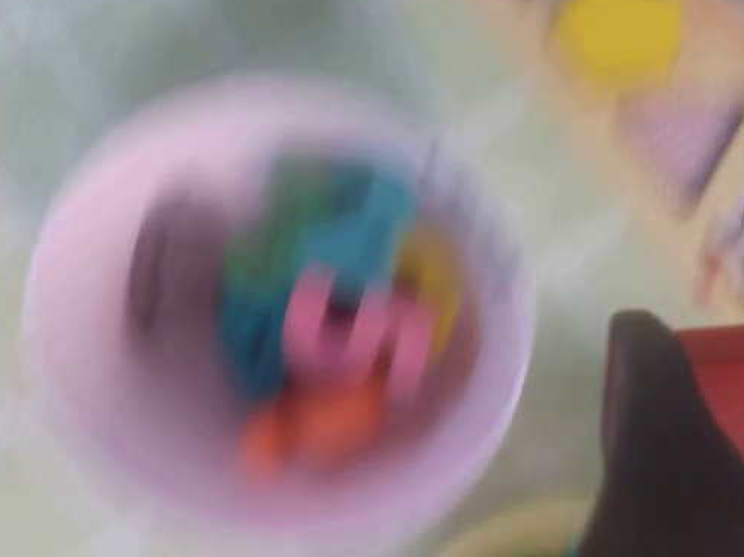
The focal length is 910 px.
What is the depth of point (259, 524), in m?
0.232
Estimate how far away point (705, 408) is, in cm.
8.9
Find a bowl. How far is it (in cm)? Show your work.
Position in the image: (148, 417)
Edges: (38, 242), (521, 384)
Size in pixels = √((521 - 38)² + (384 - 242)²) = 503 px
Actual size ≈ 12.4 cm
Distance = focal length × actual size / size in pixels = 910 × 12.4 / 503 = 22.4 cm
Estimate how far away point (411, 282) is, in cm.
25.2
